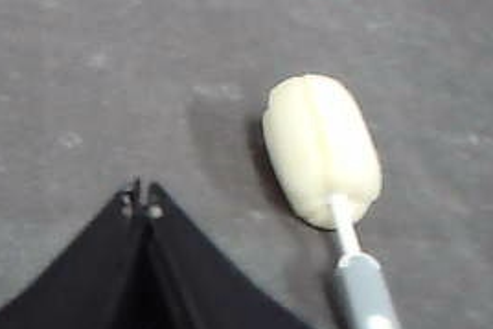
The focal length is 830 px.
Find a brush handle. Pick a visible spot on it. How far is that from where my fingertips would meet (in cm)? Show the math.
Where the fingertips would meet: pixel (139, 212), depth ≈ 13.3 cm
Brush handle: pixel (366, 300), depth ≈ 36.7 cm
Forward = object depth - fingertip depth = 36.7 - 13.3 = 23.4 cm
Right of the fingertips ≈ 9.9 cm
Down from the fingertips ≈ 8.6 cm
Distance = sqrt(forward^2 + right^2 + down^2) = sqrt(23.4^2 + 9.9^2 + 8.6^2) = 26.8 cm
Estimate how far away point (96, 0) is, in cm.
57.3
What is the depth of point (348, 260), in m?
0.39
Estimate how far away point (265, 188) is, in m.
0.45
